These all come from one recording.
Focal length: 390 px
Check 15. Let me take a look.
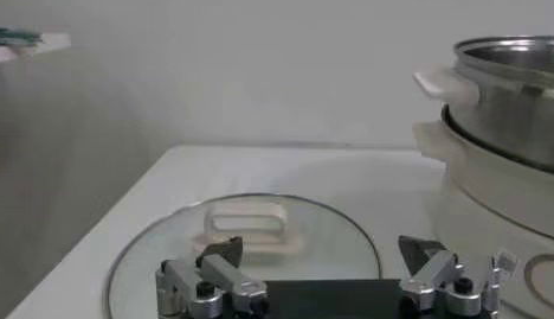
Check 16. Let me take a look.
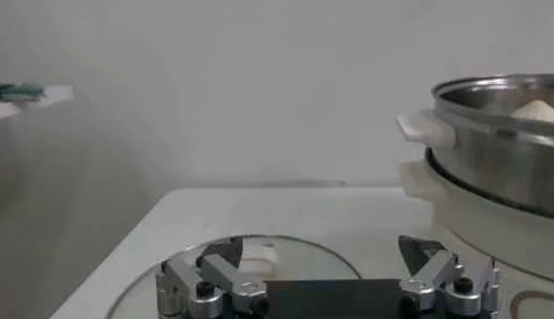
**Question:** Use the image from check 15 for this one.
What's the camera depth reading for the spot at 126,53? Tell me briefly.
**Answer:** Around 72.0 centimeters.

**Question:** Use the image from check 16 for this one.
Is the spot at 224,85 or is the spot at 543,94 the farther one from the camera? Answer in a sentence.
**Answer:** The spot at 224,85 is deeper.

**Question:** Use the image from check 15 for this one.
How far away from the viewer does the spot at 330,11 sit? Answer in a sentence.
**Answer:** I'd say 63.8 centimeters.

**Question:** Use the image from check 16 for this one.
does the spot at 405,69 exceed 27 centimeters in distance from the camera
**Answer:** Yes.

